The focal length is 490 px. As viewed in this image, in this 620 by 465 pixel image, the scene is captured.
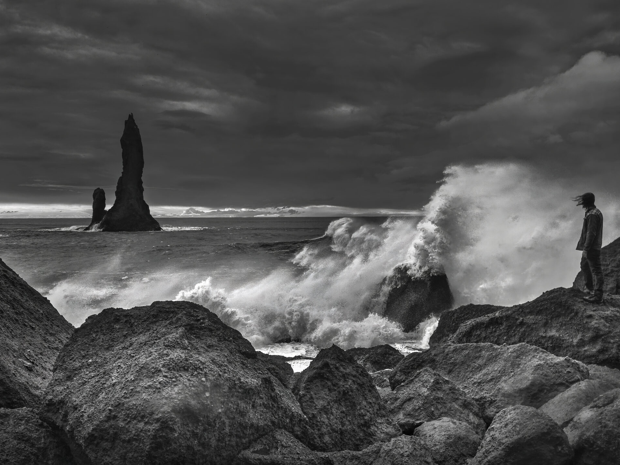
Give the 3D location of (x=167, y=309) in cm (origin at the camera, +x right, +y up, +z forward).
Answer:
(-100, -54, 345)

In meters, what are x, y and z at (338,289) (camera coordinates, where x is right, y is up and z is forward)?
(0.89, -1.75, 15.16)

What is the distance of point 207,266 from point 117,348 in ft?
78.8

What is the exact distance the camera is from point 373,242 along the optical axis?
20.2m

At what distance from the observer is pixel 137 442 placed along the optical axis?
99.2 inches

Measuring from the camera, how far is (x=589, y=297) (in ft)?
19.9

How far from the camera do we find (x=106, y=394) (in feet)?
9.13

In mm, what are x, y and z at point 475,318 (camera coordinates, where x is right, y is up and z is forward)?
(2323, -1208, 6903)

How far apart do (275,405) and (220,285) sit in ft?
57.8

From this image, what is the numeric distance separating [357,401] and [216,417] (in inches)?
53.5

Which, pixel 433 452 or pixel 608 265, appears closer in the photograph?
pixel 433 452

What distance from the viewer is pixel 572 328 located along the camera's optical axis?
575cm

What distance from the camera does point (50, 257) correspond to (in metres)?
32.2

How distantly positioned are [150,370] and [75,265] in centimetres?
2820

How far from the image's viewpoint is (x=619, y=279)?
7859 millimetres

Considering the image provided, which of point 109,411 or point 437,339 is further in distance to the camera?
point 437,339

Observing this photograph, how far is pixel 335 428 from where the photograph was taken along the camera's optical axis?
3471 mm

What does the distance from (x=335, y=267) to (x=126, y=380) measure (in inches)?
622

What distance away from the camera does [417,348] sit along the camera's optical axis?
10.3m

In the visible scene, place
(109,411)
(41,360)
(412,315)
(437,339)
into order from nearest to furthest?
(109,411)
(41,360)
(437,339)
(412,315)

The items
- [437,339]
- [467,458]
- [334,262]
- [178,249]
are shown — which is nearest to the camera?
[467,458]

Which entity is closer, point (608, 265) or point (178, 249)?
point (608, 265)

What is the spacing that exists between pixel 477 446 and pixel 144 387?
226 centimetres
